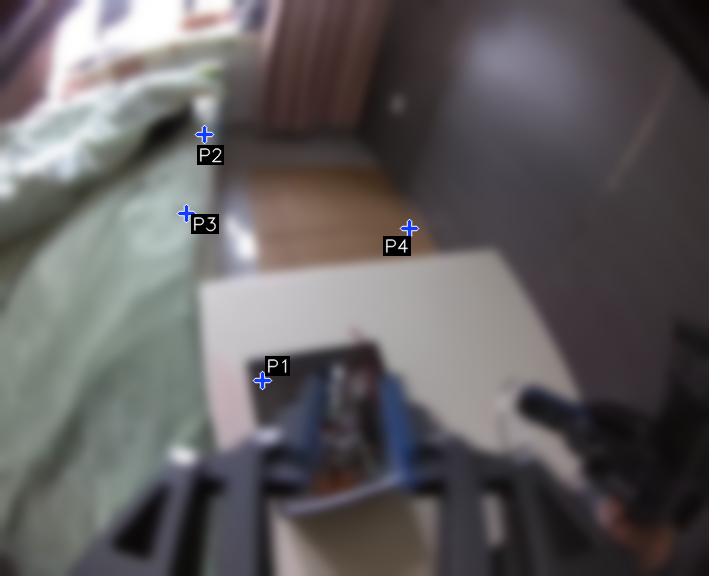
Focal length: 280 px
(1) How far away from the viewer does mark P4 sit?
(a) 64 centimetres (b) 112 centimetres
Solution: (b) 112 centimetres
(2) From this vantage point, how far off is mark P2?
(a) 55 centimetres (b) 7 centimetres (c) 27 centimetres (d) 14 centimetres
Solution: (a) 55 centimetres
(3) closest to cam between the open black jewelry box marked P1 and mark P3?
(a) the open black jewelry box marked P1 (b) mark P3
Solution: (a) the open black jewelry box marked P1
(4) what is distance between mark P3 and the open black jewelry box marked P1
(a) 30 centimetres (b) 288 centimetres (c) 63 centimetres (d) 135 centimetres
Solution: (a) 30 centimetres
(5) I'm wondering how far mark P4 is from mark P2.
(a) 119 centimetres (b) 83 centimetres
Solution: (b) 83 centimetres
